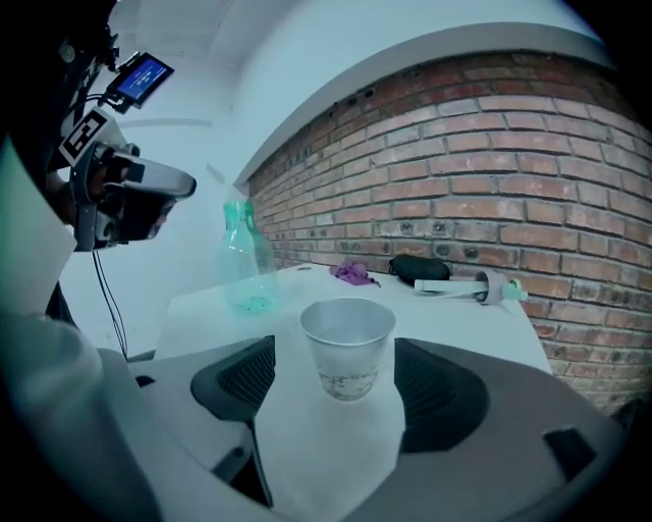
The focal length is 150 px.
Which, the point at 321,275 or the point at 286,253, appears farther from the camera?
the point at 286,253

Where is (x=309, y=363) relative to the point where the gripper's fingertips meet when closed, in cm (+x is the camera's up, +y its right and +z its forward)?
(-6.9, -1.7, 6.6)

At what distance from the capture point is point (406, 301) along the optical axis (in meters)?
0.306

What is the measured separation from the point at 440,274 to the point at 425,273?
33mm

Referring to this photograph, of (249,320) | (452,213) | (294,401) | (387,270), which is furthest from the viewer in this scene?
(387,270)

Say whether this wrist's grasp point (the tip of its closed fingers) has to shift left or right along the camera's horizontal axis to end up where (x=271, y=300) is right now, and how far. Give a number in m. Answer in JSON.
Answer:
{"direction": "left", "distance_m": 0.115}

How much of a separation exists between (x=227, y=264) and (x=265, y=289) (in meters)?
0.090

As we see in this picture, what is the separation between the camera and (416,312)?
25.8 centimetres

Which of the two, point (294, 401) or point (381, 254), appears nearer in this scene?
point (294, 401)

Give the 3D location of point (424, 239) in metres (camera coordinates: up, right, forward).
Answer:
(0.074, 0.275, 0.401)

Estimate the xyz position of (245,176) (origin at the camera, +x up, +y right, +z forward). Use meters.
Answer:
(0.705, -0.670, 1.055)

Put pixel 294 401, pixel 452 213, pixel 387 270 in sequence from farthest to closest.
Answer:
pixel 387 270
pixel 452 213
pixel 294 401

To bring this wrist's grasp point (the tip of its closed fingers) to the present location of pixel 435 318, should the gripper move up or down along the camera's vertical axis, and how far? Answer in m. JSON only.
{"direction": "down", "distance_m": 0.040}

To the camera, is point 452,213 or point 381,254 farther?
point 381,254

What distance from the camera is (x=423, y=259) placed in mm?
347

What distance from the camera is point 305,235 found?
2.564 feet

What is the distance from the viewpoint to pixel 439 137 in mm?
298

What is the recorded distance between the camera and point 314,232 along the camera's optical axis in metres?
0.728

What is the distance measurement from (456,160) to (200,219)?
1.694m

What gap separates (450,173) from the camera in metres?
0.310

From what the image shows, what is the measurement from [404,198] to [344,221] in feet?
0.792

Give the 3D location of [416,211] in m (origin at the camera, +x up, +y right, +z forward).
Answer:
(0.155, 0.254, 0.402)

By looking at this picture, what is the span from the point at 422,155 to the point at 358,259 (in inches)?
15.90

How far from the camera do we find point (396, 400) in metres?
0.110

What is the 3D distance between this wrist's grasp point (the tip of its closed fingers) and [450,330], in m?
0.217

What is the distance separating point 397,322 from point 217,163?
175.4 cm

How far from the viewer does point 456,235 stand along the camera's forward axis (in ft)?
1.107
